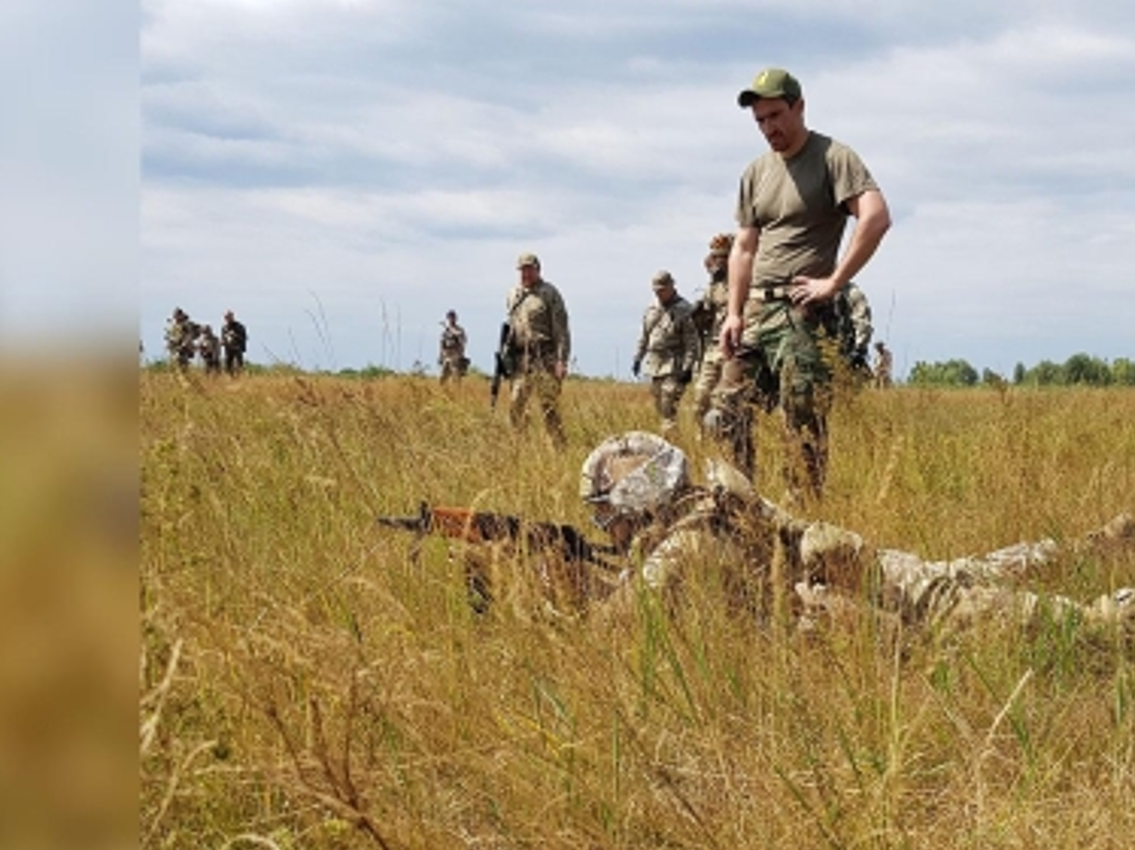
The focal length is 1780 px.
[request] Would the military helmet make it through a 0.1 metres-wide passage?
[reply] no
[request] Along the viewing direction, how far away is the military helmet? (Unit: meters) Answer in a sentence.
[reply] From the look of it, the military helmet is 4.09 metres from the camera.
